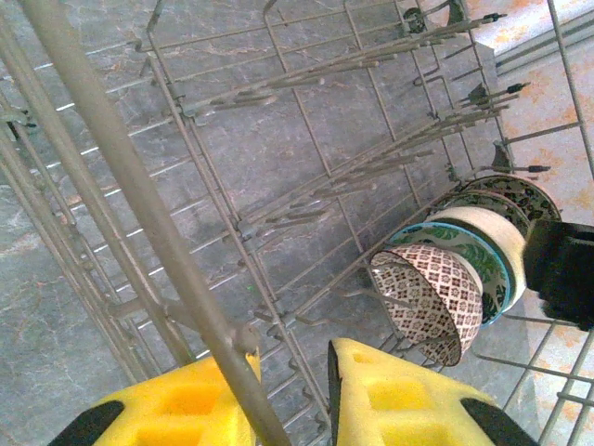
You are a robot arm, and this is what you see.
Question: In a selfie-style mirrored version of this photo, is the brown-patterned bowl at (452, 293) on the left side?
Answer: Yes.

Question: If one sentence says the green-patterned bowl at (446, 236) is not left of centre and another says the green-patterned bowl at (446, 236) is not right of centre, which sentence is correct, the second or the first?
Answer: The first.

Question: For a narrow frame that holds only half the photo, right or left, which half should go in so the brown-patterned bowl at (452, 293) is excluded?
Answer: Left.

